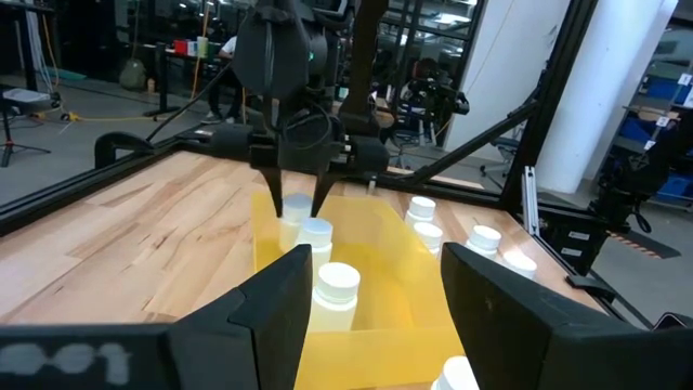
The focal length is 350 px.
Suppose the image is mirrored top-to-bottom; is the cap at column 338, row 275 then positioned higher in it than the pill bottle at column 297, row 206? Return JSON. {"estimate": "yes"}
When packing items in order from the camera's right side to its left side, would the gripper be packed before the pill bottle at column 297, row 206? Return JSON. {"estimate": "yes"}
